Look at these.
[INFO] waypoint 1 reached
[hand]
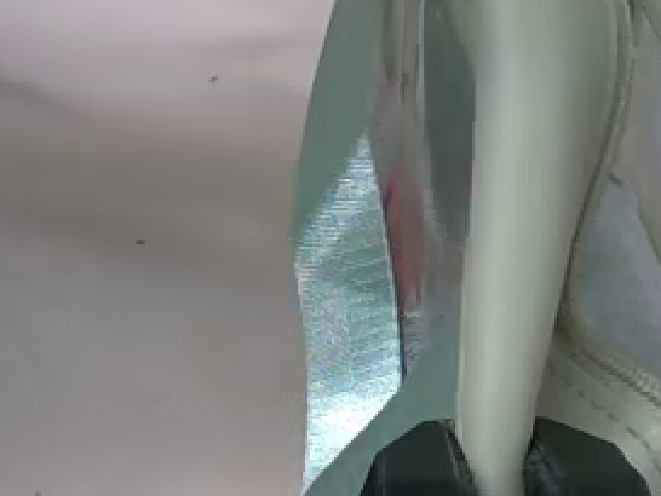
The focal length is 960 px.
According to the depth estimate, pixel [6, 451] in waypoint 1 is 26.9cm from the camera.
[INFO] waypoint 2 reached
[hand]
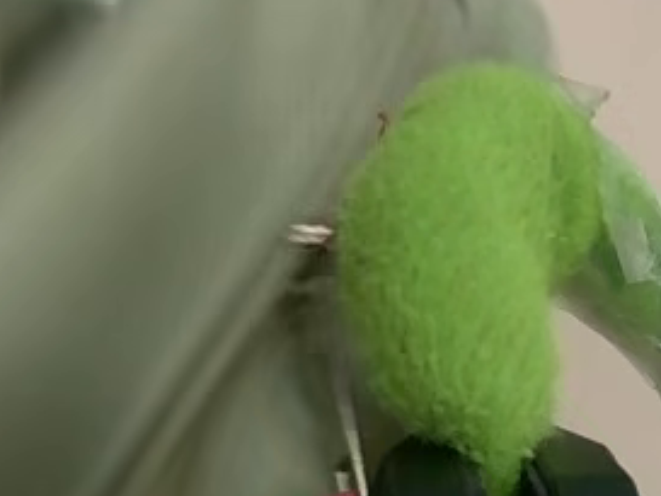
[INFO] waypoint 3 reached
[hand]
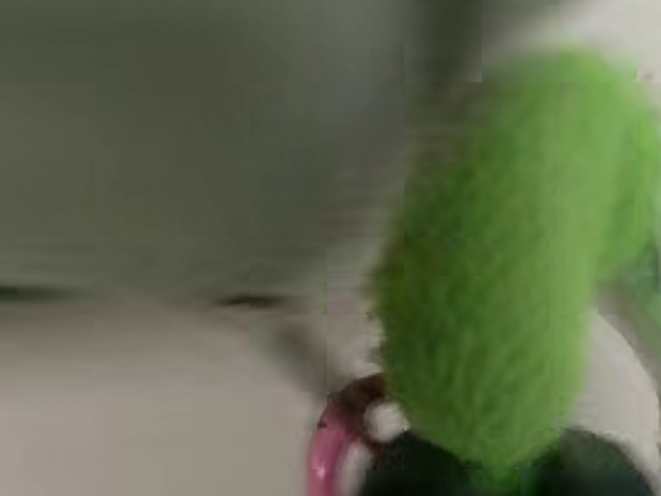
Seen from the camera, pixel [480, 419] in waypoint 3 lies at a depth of 7.7cm.
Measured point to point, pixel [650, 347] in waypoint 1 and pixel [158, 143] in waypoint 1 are 28.4cm apart.
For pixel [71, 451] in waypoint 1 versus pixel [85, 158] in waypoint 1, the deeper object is pixel [85, 158] in waypoint 1.
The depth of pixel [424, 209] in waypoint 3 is 8.1cm.
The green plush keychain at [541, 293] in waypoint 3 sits 7.8cm from the camera.
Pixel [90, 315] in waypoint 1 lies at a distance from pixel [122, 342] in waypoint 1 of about 1.6cm.
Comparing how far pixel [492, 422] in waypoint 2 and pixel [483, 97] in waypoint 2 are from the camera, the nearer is pixel [492, 422] in waypoint 2.
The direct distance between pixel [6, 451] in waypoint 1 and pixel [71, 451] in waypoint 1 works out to 1.8cm.
